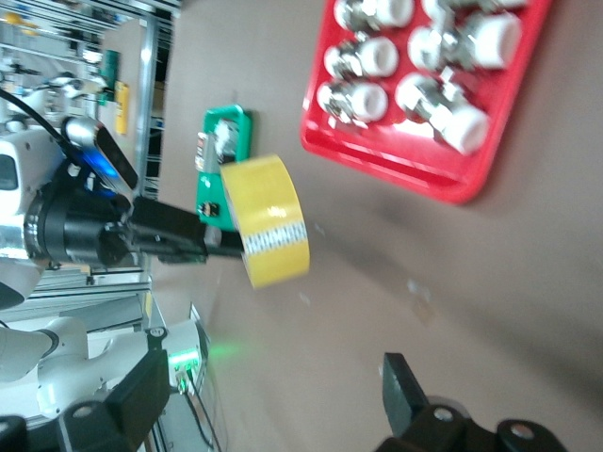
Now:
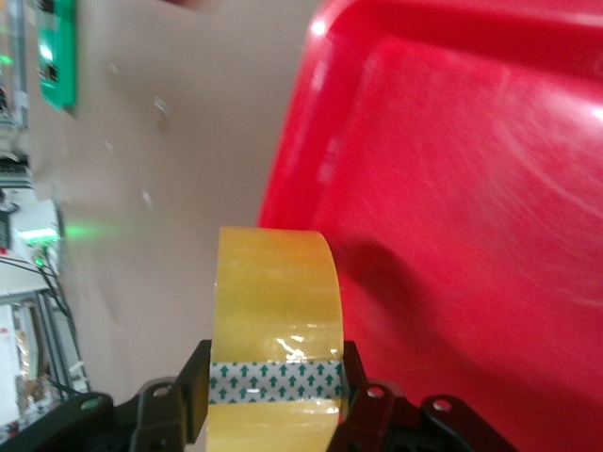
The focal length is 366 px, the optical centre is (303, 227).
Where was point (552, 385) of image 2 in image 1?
out of view
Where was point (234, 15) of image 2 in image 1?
[585, 243]
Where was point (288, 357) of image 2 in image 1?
out of view
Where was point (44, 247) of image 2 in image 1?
[188, 370]
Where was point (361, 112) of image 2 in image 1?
out of view
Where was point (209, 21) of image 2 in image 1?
[528, 236]
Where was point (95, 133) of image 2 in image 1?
[280, 280]
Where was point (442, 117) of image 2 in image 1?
out of view
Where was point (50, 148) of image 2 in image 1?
[190, 269]
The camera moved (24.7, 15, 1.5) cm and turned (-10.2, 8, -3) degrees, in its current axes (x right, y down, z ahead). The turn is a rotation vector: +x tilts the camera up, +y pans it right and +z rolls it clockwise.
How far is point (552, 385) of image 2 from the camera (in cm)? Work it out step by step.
Same point in image 1: out of view, so can't triangulate
Depth ~ 14.8 cm
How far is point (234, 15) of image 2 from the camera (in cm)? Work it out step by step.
Same point in image 1: (585, 243)
Lens distortion: small
Without the rotation = (585, 243) rotated by (10.2, -8, 3) degrees = (513, 191)
Parallax in x = 513 - 234 = 279 px
Pixels from centre = 513 - 303 = 210 px
Depth = (focal length * move right - pixels from centre * move ahead) / parallax = (366 * 24.7 - 210 * 1.5) / 279 = (9040.2 - 315) / 279 = 8725.2 / 279 = 31.3 cm
